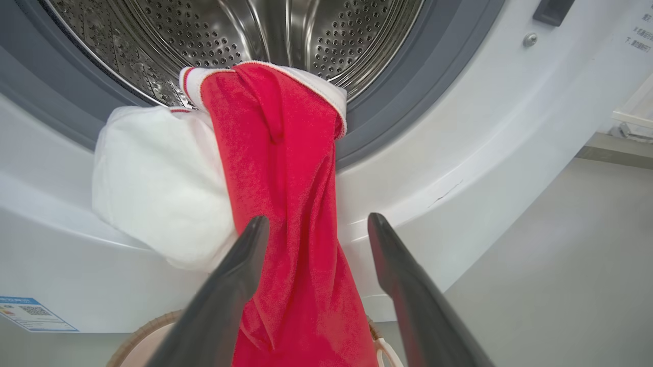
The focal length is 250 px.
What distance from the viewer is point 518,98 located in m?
0.184

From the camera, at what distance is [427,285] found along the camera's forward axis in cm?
7.0

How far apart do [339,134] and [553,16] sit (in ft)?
0.513

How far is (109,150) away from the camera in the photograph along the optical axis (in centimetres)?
12.9

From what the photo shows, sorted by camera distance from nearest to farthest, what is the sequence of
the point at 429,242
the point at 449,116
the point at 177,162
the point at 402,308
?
the point at 402,308 < the point at 177,162 < the point at 449,116 < the point at 429,242

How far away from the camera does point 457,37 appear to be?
153 millimetres

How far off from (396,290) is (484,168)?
18.3cm

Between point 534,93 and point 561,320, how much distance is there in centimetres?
64.0

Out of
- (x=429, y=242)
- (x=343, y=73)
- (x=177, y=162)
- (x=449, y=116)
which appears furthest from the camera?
(x=343, y=73)

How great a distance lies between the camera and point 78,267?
0.666ft

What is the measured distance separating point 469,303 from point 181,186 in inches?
22.07

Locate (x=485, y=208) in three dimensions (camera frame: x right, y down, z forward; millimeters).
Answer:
(157, 14, 243)

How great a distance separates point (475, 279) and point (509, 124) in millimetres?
473

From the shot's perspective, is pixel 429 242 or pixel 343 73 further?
pixel 343 73

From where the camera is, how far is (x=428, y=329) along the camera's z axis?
0.060 metres

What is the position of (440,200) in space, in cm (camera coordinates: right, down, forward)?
(10.4, 0.6, 22.9)

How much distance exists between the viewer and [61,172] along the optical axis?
0.561 ft

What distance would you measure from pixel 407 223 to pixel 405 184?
0.129ft

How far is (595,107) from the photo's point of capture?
0.590 feet

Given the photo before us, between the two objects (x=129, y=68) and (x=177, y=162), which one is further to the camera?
(x=129, y=68)

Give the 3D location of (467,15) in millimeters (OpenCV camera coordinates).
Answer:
(85, -108, 146)

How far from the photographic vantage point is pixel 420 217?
238mm

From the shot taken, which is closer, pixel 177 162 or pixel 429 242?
pixel 177 162
